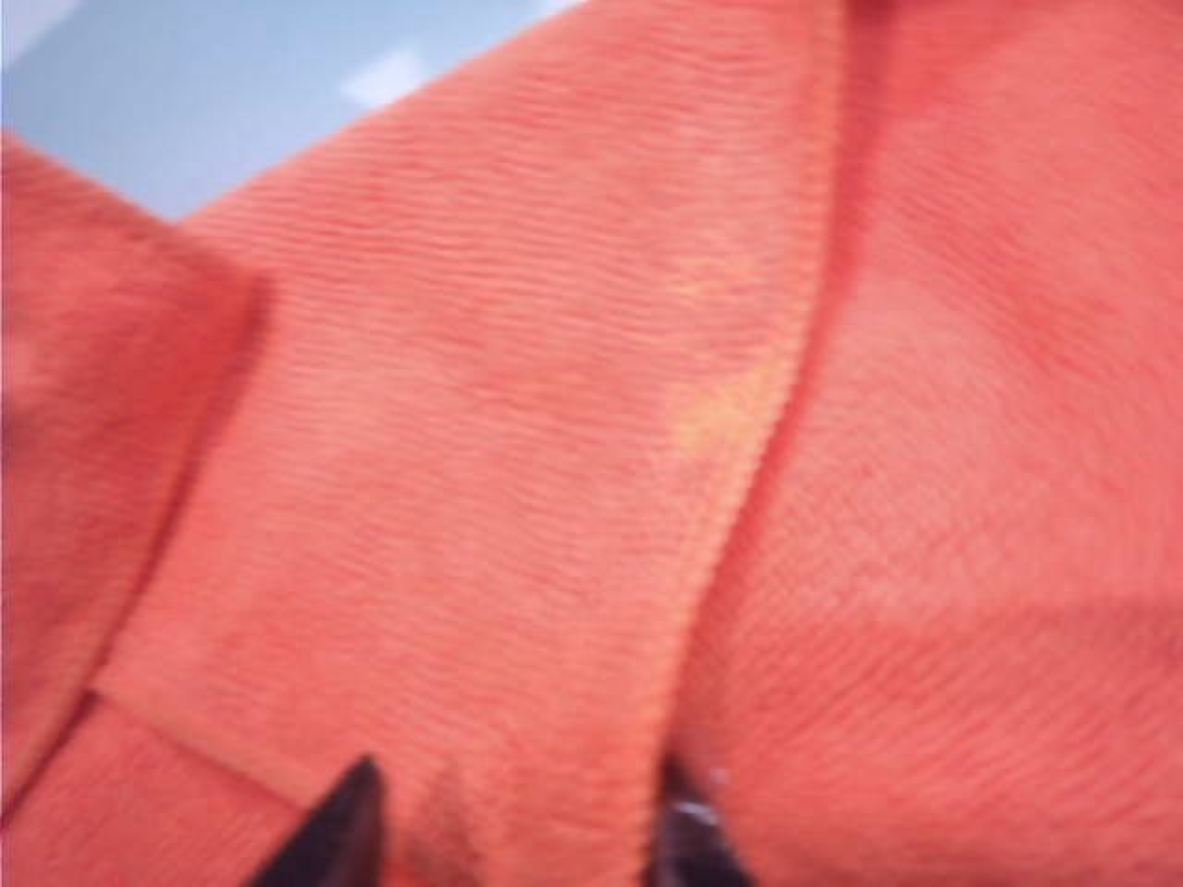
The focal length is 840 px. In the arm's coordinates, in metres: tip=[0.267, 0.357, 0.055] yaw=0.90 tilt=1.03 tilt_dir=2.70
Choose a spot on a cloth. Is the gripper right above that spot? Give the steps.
Cloth: pixel (692, 383)
Where the gripper would land: (552, 772)
Offset right in the picture ≈ 0.019 m
Offset up in the picture ≈ 0.050 m
Picture right, in the arm's axes = (cos(yaw), sin(yaw)) = (cos(0.90), sin(0.90)) = (0.622, 0.783)
Picture up, in the arm's axes = (-sin(yaw), cos(yaw)) = (-0.783, 0.622)
Move = offset right × picture right + offset up × picture up = 0.019 × (0.622, 0.783) + 0.050 × (-0.783, 0.622) = (-0.027, 0.046) m
Target = tip + move = (0.267, 0.357) + (-0.027, 0.046) = (0.240, 0.403) m
Distance to move = √((-0.027)² + 0.046²) = 0.053 m
Lined up (within 0.02 m)? 0.053 ≥ 0.02, so no
